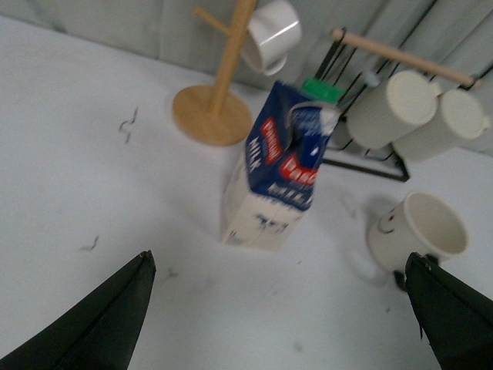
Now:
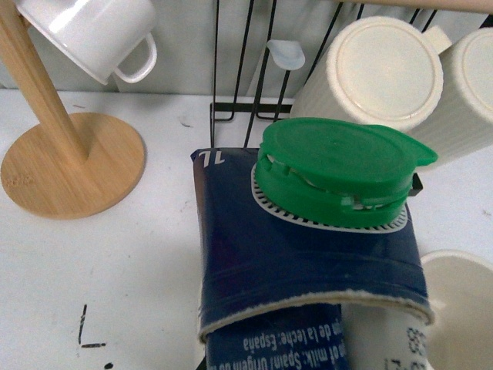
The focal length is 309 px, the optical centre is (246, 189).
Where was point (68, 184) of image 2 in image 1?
[212, 125]
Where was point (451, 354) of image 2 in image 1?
hidden
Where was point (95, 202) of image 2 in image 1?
[229, 138]
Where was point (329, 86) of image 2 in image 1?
[386, 98]
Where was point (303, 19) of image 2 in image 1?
[364, 63]
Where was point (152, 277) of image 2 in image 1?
hidden
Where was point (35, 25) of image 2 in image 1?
[253, 36]
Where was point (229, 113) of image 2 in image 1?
hidden
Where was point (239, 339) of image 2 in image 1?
on the gripper
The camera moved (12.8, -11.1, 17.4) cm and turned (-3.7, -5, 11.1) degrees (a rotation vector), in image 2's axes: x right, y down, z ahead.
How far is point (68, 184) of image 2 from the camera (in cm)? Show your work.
Match in image 1: (212, 125)
Lens distortion: small
Without the rotation = (212, 125) rotated by (3.7, 5, -11.1) degrees = (225, 110)
Parallax in x = 225 − 68 = 157 px
Pixels from centre = 225 − 246 = -21 px
Depth = (focal length × move right − pixels from centre × move ahead) ÷ parallax = (309 × 12.8 − (-21) × 17.4) ÷ 157 = (3955.2 − (-365.4)) ÷ 157 = 4320.6 ÷ 157 = 27.5 cm
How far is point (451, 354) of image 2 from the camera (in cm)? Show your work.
Match in image 1: hidden, so can't triangulate
Depth by eye ≈ 23.6 cm
